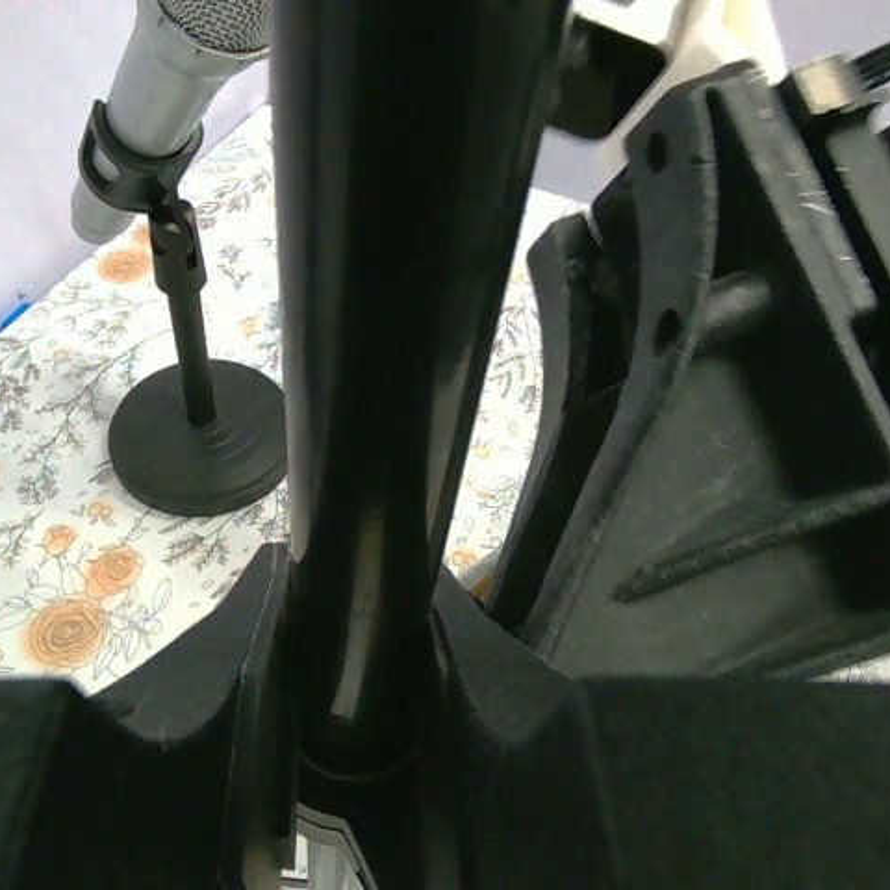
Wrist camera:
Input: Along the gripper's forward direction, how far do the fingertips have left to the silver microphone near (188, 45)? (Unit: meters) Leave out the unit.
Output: 0.165
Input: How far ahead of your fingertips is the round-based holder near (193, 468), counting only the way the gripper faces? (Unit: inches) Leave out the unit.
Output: 8.0
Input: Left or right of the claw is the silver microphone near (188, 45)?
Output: left
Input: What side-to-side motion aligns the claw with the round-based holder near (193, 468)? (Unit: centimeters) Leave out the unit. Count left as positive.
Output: 9.8
